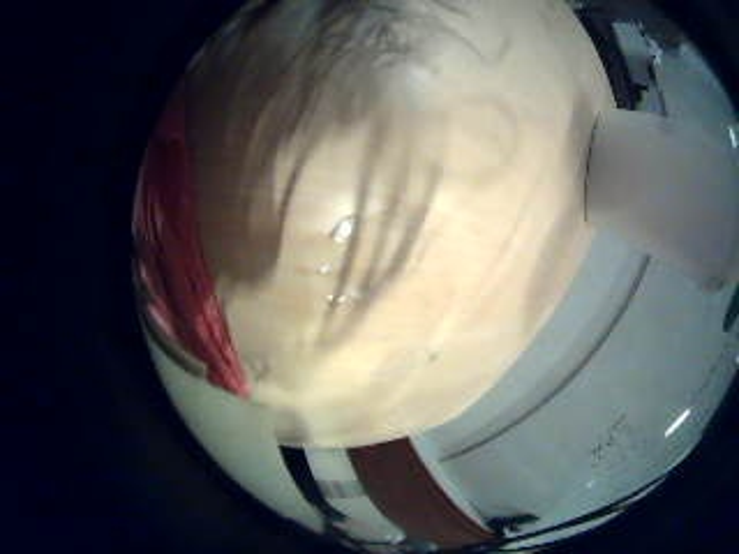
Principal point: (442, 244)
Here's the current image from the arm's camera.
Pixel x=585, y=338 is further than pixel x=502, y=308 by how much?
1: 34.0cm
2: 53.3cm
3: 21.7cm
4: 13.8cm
1
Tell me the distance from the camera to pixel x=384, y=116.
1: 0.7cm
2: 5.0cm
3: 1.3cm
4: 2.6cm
2
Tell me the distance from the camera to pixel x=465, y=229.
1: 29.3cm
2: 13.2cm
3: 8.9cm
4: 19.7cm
3
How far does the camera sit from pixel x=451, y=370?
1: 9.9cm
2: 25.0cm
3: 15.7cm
3
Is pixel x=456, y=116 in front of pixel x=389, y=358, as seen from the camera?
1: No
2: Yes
2
